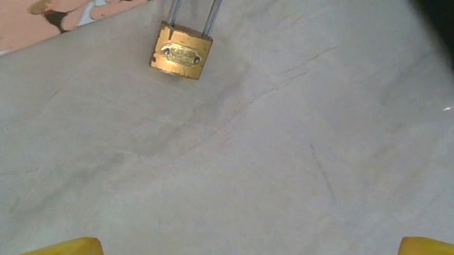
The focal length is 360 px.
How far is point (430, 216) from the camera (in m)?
0.274
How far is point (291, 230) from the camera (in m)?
0.219
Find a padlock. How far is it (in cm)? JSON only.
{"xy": [183, 47], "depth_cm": 19.7}
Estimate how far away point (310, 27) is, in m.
0.270
